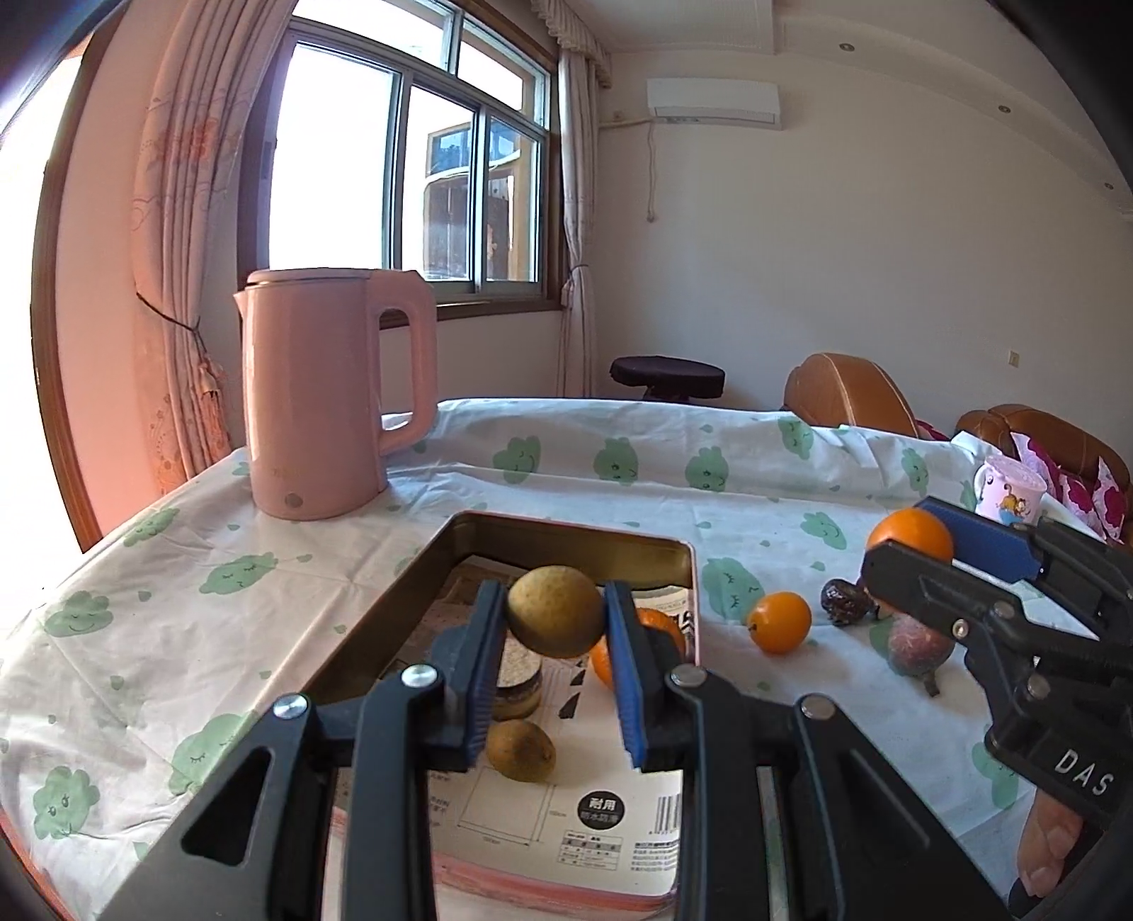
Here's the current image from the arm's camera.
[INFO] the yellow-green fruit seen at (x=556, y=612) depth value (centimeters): 10.6
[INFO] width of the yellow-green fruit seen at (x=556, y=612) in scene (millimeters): 25
